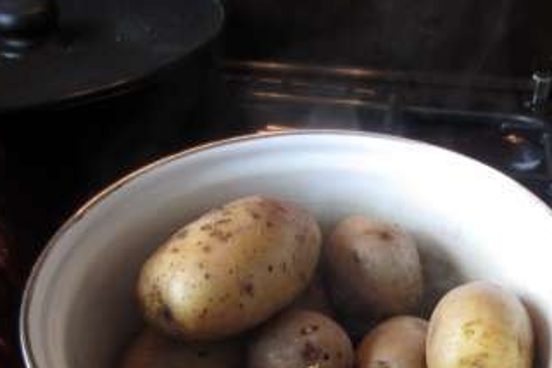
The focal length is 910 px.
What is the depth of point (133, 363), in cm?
50.5
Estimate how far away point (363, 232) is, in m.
0.544
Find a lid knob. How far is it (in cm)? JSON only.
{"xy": [25, 18], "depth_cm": 63.9}
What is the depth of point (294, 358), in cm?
50.1
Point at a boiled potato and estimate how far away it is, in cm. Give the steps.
Location: (230, 268)
Opposite edges: (144, 311), (316, 223)
Apparent size = sqrt((316 - 144)**2 + (311 - 223)**2) = 193 px
Real size ~ 10.6 cm
Depth = focal length * real size / apparent size = 910 * 10.6 / 193 = 50.0 cm
